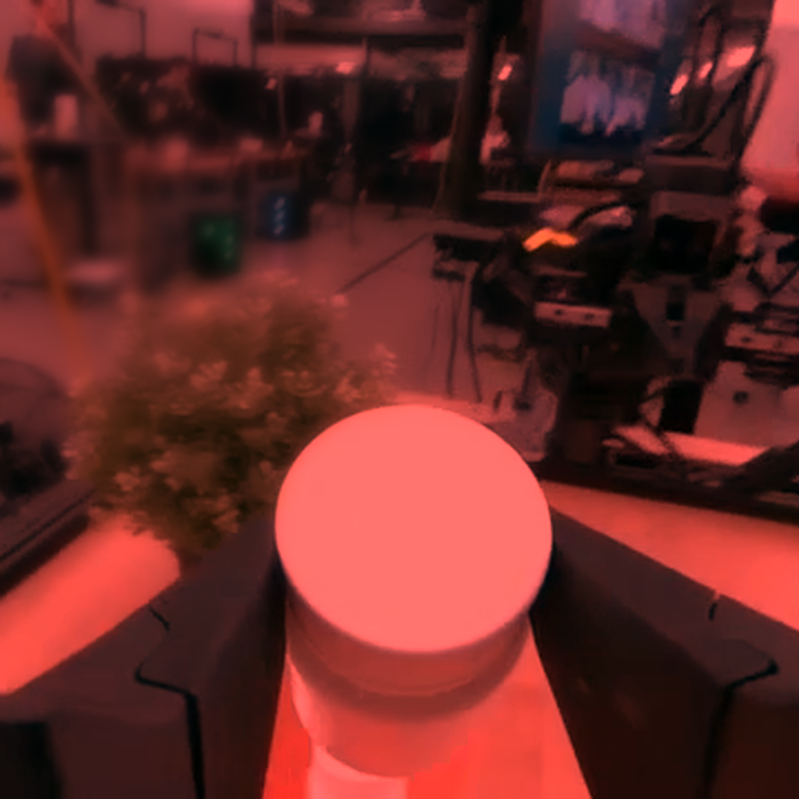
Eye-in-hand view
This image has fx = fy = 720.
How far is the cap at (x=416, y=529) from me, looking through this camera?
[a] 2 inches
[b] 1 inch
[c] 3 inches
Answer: [c] 3 inches
